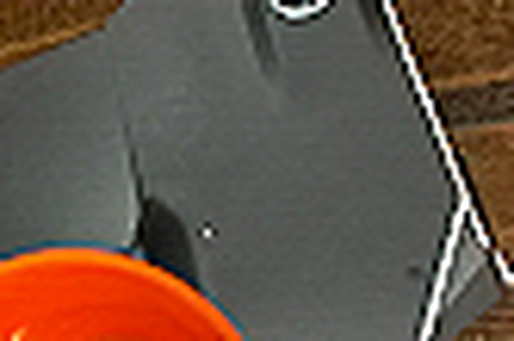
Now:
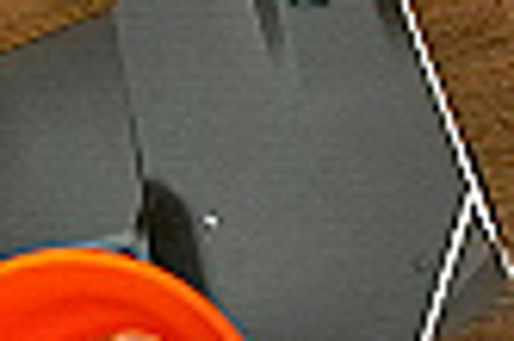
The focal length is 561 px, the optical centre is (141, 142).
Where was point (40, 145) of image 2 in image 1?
[39, 163]
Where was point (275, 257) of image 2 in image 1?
[271, 268]
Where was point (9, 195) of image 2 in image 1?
[9, 212]
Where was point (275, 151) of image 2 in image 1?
[268, 163]
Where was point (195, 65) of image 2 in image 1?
[188, 80]
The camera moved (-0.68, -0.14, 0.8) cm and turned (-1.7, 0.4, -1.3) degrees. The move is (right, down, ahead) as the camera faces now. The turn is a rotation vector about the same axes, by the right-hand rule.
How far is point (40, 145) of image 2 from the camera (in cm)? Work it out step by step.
In image 1: (39, 163)
Lens distortion: small
Corrected for the turn = (39, 163) rotated by (1.7, -0.4, 1.3) degrees = (35, 144)
Shift in x = 35 - 40 = -5 px, too small to triangulate
Estimated depth ~ 56.5 cm
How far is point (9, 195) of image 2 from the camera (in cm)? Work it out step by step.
In image 1: (9, 212)
Lens distortion: small
Corrected for the turn = (9, 212) rotated by (1.7, -0.4, 1.3) degrees = (4, 192)
Shift in x = 4 - 9 = -5 px, too small to triangulate
Estimated depth ~ 56.2 cm
